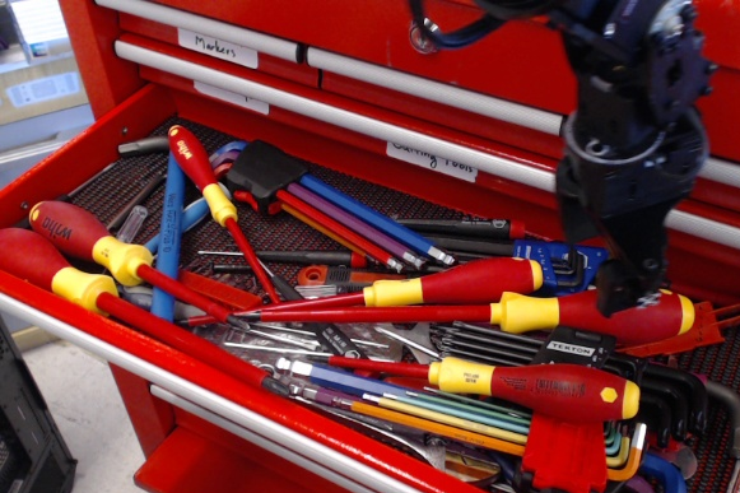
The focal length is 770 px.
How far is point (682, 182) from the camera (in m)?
0.348
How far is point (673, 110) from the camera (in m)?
0.301
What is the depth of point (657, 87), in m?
0.279
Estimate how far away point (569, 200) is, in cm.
40.4
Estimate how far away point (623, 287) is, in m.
0.364
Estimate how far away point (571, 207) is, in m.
0.409
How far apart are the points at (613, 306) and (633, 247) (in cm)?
3.9
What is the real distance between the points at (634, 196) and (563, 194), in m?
0.056
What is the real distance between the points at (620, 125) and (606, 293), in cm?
9.4
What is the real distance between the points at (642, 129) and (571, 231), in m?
0.121
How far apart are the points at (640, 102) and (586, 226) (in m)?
0.138
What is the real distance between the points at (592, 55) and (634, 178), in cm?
6.0
